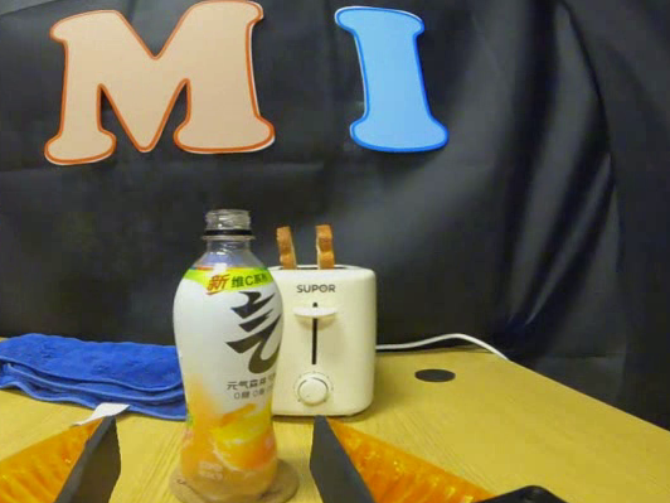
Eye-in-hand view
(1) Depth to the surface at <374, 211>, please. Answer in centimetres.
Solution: approximately 67.9 centimetres
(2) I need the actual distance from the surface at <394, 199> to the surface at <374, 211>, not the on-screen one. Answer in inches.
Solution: approximately 1.6 inches
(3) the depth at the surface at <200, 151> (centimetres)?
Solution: approximately 61.3 centimetres
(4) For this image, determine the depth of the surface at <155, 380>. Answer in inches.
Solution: approximately 17.5 inches
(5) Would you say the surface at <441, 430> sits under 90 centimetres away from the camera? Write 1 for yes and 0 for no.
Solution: 1
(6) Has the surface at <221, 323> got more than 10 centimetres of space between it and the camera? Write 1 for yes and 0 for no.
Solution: 1
